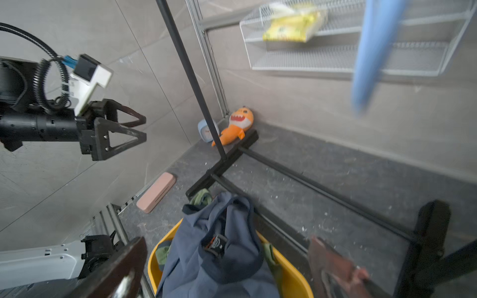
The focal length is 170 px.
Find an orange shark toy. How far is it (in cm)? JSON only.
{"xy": [241, 121], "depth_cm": 74.7}
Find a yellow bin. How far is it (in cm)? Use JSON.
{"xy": [295, 287], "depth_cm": 34.4}
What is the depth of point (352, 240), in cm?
40.1
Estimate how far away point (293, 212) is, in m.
0.48
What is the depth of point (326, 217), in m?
0.45
